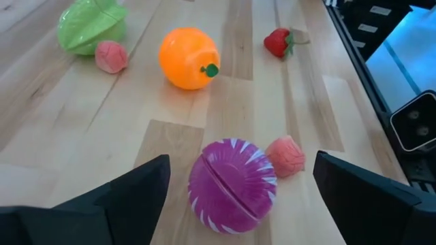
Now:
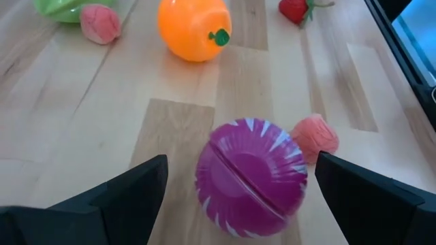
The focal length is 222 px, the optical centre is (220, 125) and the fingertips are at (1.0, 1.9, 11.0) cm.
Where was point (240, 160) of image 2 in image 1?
[223, 170]
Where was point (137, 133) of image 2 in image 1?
[138, 148]
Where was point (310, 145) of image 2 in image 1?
[280, 161]
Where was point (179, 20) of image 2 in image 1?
[176, 57]
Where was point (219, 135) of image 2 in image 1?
[208, 150]
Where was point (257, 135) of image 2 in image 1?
[237, 152]
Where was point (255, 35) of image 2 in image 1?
[242, 66]
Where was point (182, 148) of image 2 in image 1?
[175, 162]
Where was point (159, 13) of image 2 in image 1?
[160, 51]
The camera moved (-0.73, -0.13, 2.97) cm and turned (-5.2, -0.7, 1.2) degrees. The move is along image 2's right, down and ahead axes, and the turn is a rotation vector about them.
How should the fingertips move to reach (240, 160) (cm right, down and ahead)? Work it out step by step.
Match in image 1: (223, 170)
Lens distortion: small, but the parallax is too slight for a reliable depth
Depth ≈ 9.5 cm
Right of the camera = (x - centre x) · depth / focal length = (240 - 220) · 9.5 / 222 = 0.9 cm
Down from the camera = (y - centre y) · depth / focal length = (160 - 125) · 9.5 / 222 = 1.5 cm
From the fingertips = (right, down, depth) - fingertips = (0.9, 1.5, 9.5) - (1.0, 1.9, 11.0) = (-0.1, -0.4, -1.5) cm
Between the fingers? yes
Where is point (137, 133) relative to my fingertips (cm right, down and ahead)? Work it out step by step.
Match in image 1: (138, 148)
Lens distortion: small
Without the rotation = (138, 148) rotated by (5.2, 0.7, -1.2) degrees = (142, 129)
Parallax in x = 142 - 137 = 5 px, too small to triangulate
Depth ≈ 14.1 cm
Right of the camera = (x - centre x) · depth / focal length = (137 - 220) · 14.1 / 222 = -5.3 cm
Down from the camera = (y - centre y) · depth / focal length = (133 - 125) · 14.1 / 222 = 0.5 cm
From the fingertips = (right, down, depth) - fingertips = (-5.3, 0.5, 14.1) - (1.0, 1.9, 11.0) = (-6.3, -1.4, 3.1) cm
Between the fingers? no
